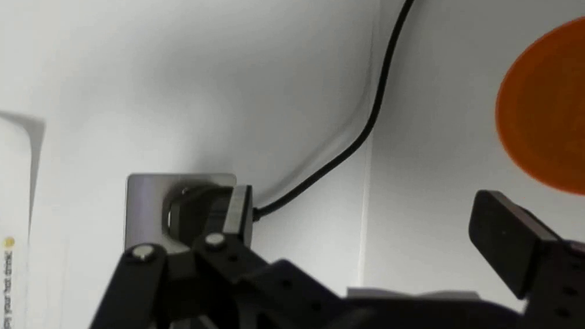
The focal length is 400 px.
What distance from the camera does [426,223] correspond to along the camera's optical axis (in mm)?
393

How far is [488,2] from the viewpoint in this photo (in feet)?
1.178

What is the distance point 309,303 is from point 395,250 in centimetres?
34.8

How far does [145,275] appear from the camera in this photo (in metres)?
0.100

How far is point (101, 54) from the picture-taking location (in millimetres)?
245

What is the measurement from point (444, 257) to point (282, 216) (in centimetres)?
15.8

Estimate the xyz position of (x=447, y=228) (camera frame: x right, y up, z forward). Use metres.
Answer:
(0.143, -0.060, 0.379)

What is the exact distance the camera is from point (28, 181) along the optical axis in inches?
8.71

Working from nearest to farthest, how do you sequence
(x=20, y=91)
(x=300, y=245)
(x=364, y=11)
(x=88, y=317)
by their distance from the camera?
(x=20, y=91)
(x=88, y=317)
(x=300, y=245)
(x=364, y=11)

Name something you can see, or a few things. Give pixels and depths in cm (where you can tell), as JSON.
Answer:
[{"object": "black plug", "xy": [190, 212], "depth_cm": 26.9}, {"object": "plate", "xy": [143, 199], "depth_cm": 26.8}, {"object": "plug cable", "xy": [381, 80]}, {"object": "orange-red lid", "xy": [579, 103], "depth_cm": 19.2}]

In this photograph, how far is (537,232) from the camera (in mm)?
126

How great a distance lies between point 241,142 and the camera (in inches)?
12.57

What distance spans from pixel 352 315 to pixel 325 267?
32.1 centimetres

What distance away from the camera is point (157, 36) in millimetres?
268

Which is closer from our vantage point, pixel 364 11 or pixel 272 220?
pixel 272 220

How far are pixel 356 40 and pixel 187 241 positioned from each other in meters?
0.260

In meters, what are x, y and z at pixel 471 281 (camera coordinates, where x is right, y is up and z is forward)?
(0.159, -0.104, 0.365)

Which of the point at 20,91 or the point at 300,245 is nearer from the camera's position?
the point at 20,91
